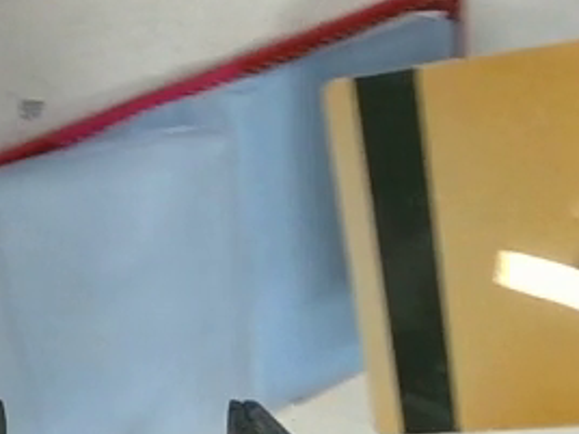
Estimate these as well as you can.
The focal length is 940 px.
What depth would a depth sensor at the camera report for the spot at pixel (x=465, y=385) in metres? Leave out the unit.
0.211

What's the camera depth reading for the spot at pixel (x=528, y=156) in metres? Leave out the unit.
0.194

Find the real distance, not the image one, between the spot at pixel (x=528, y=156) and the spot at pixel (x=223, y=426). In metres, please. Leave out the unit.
0.106

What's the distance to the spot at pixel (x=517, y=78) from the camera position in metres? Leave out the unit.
0.189

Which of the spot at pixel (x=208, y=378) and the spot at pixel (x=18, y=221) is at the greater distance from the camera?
spot at pixel (x=208, y=378)

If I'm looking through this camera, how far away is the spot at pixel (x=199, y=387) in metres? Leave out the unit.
0.236

